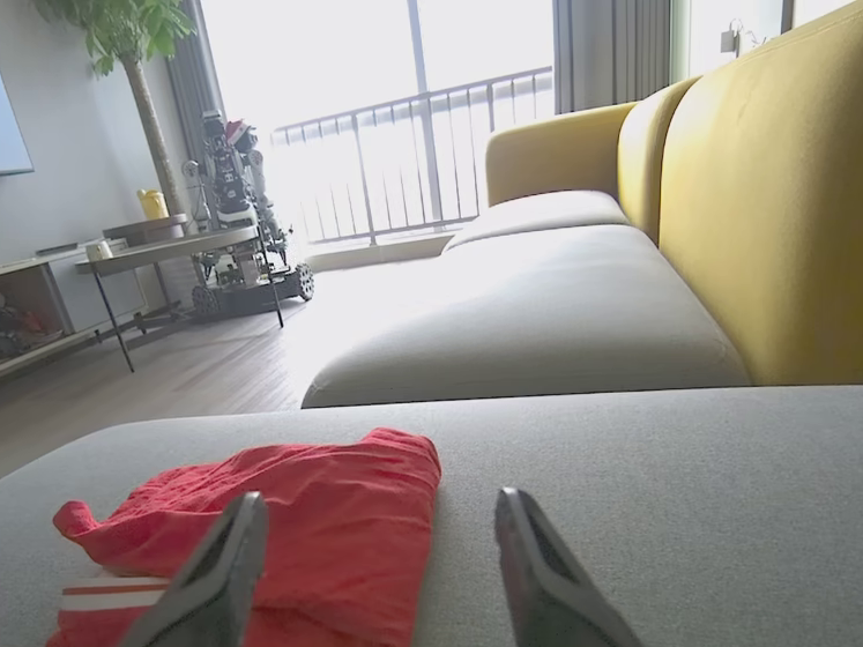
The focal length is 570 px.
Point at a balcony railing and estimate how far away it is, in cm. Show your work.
Pixel: (378, 163)
Opposite edges: (403, 98), (433, 229)
Span in the image = √((433 - 403)² + (229 - 98)²) = 134 px
Actual span ≈ 78.8 cm
Depth = focal length × actual span / span in the image = 570 × 78.8 / 134 = 335.2 cm
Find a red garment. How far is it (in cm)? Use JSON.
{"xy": [348, 492], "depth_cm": 30.7}
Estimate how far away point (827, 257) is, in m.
0.511
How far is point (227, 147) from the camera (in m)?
2.798
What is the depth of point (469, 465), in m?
0.412
